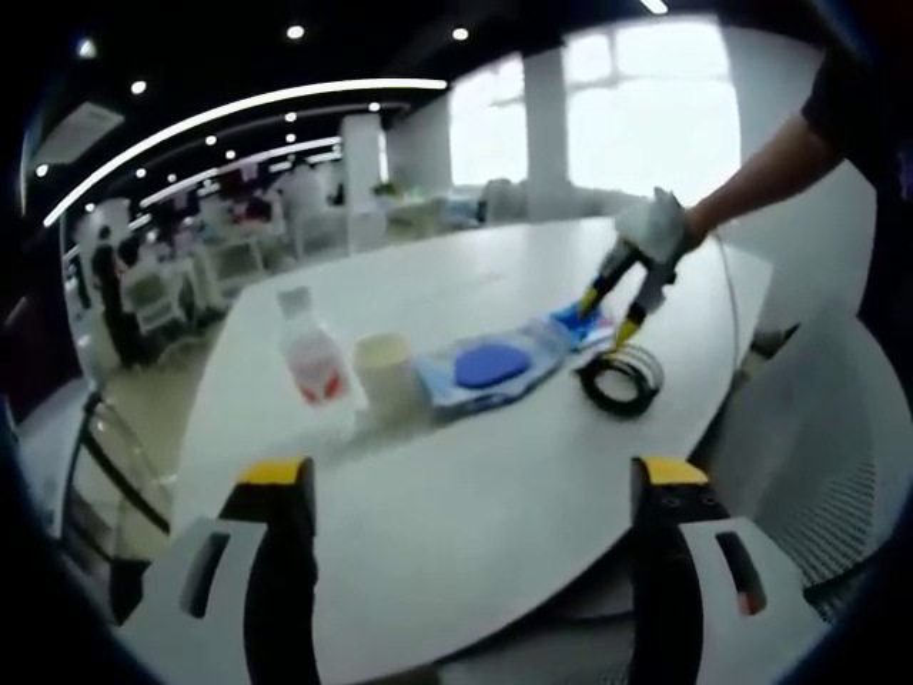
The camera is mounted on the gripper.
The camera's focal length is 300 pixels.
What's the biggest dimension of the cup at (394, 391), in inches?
4.1 in
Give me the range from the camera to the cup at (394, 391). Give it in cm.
31.4 cm
